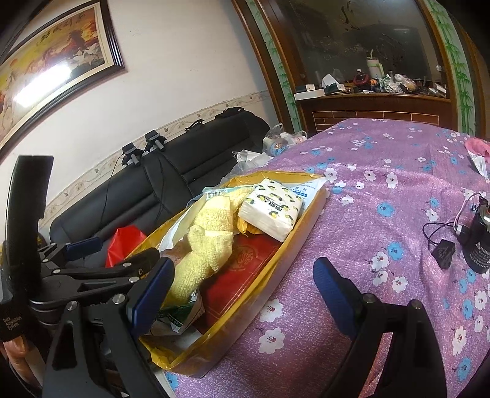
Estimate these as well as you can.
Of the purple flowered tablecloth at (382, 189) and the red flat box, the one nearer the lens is the red flat box.
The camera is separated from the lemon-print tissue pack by 7.3 inches.
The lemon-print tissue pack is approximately 2.2 inches in width.
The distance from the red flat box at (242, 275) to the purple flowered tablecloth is 10.0 inches.
